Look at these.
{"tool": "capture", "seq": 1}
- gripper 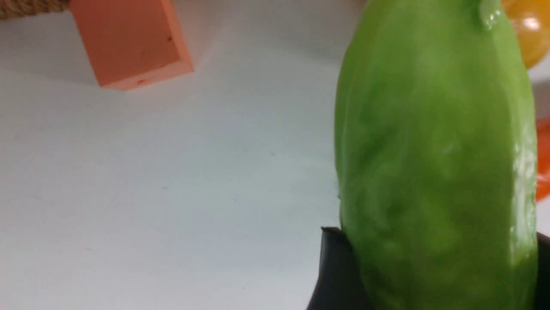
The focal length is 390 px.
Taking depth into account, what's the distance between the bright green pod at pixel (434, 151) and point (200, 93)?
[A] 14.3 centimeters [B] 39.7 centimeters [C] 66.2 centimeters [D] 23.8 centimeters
[A]

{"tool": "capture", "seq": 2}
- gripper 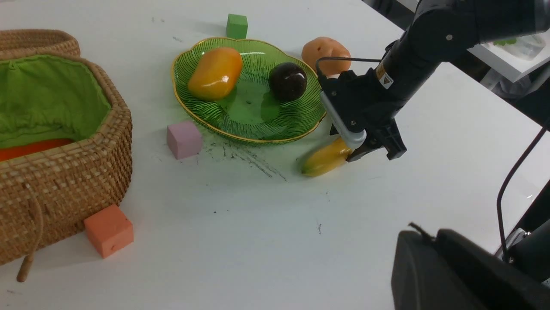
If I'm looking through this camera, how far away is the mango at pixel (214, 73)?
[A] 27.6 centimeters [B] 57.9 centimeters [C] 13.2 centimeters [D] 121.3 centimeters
[B]

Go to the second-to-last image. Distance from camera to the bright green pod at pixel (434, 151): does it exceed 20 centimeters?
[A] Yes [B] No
[B]

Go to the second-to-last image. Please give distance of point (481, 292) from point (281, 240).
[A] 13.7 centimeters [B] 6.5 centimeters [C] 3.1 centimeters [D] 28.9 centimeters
[A]

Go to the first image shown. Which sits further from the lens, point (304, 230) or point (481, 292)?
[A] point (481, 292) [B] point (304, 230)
[B]

